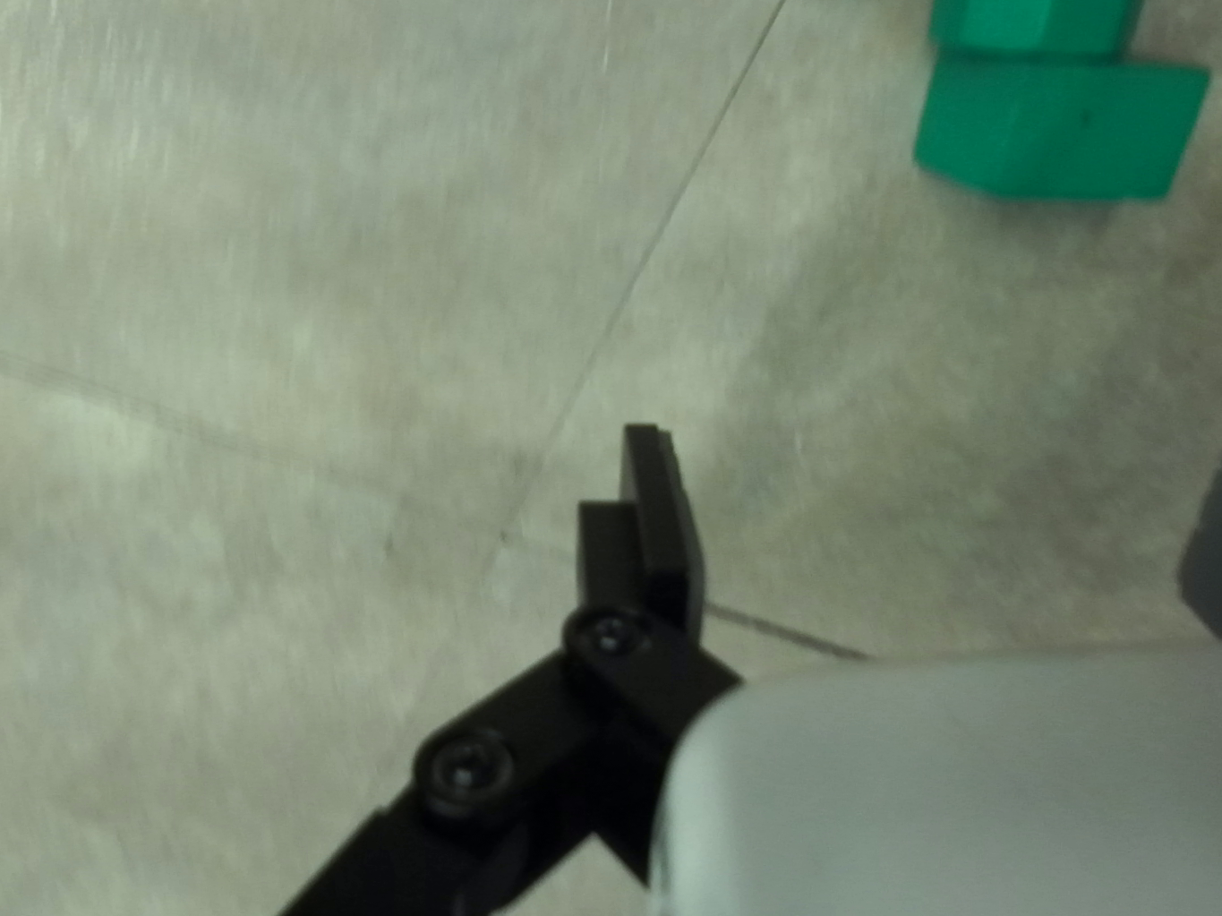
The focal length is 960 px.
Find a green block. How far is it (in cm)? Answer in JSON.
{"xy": [1069, 132], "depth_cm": 19.3}
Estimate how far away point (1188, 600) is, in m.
0.152
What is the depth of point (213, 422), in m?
0.245
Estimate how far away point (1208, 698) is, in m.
0.077
